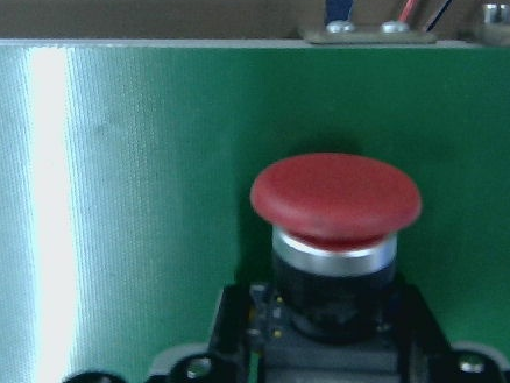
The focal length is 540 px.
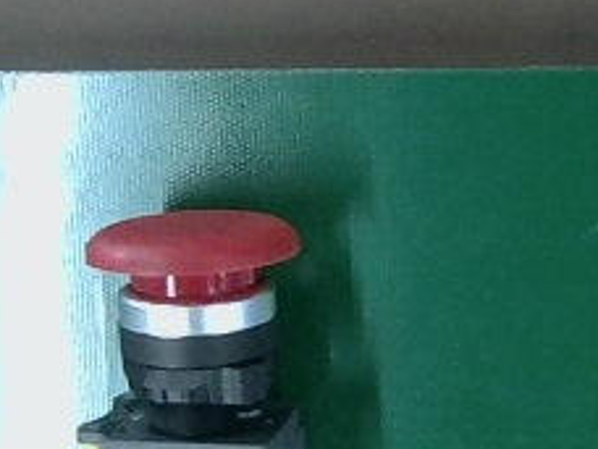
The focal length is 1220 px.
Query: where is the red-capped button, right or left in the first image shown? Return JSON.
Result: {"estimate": "right"}
